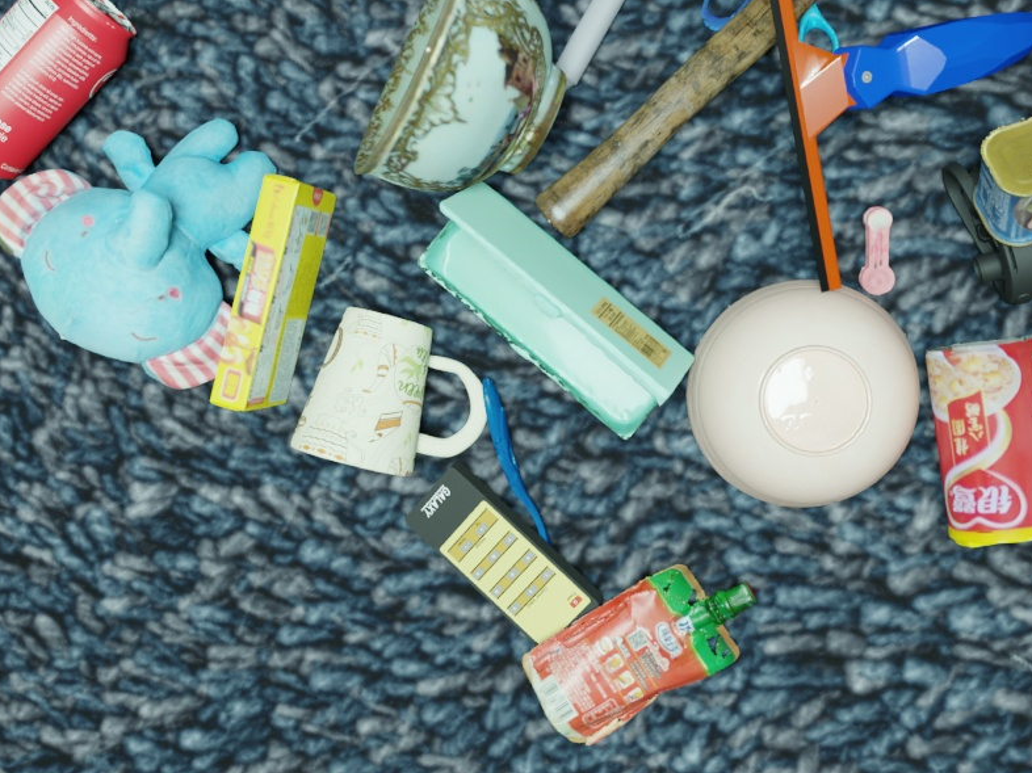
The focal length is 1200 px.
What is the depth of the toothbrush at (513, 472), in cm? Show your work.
Edges: (486, 377), (543, 540)
Actual size parallel to the image plane ≈ 11.6 cm
Apparent size = √((543 − 486)² + (540 − 377)²) = 173 px
Distance from the camera = focal length × actual size / apparent size = 1200 × 11.6 / 173 = 80.5 cm
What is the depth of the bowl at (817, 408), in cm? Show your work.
Edges: (686, 393), (920, 393)
Actual size parallel to the image plane ≈ 14.6 cm
Apparent size = 920 − 686 = 234 px
Distance from the camera = focal length × actual size / apparent size = 1200 × 14.6 / 234 = 74.9 cm
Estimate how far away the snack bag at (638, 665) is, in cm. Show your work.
Edges: (541, 706), (748, 586)
Actual size parallel to the image plane ≈ 15.6 cm
Apparent size = √((748 − 541)² + (706 − 586)²) = 239 px
Distance from the camera = focal length × actual size / apparent size = 1200 × 15.6 / 239 = 78.3 cm
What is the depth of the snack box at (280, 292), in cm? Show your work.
Edges: (301, 181), (246, 410)
Actual size parallel to the image plane ≈ 15.6 cm
Apparent size = √((301 − 246)² + (410 − 181)²) = 236 px
Distance from the camera = focal length × actual size / apparent size = 1200 × 15.6 / 236 = 79.3 cm
